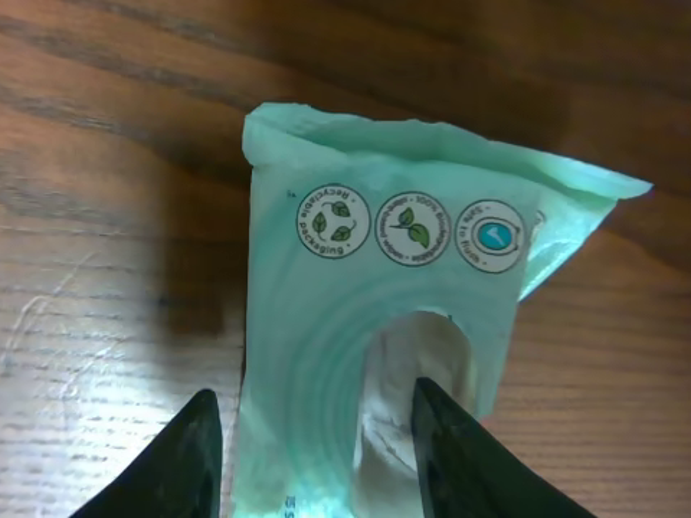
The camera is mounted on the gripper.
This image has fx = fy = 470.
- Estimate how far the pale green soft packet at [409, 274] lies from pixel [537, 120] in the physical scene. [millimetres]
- 59 mm
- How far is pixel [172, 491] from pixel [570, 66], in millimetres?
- 133 mm
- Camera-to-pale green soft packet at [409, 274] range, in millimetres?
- 102 mm
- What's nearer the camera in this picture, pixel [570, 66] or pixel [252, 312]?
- Pixel [252, 312]
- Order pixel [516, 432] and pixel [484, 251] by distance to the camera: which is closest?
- Pixel [484, 251]
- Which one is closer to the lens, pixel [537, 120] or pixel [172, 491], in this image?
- Pixel [172, 491]
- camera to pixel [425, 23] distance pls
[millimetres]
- 115 mm
